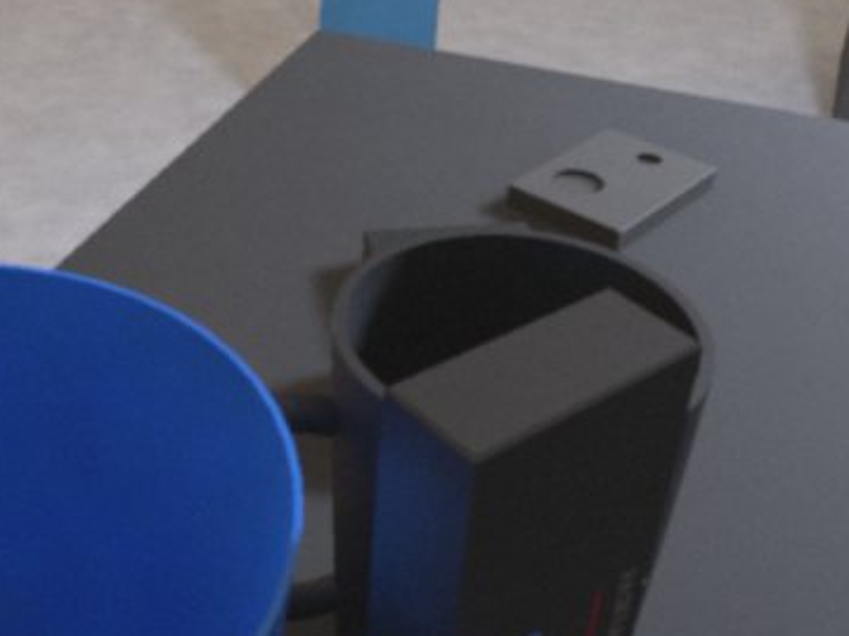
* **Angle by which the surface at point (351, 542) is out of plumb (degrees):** 3
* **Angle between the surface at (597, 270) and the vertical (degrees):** 1
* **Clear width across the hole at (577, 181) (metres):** 0.024
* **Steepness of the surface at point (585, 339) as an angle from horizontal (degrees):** 0
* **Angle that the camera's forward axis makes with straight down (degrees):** 55
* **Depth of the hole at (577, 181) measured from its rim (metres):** 0.003
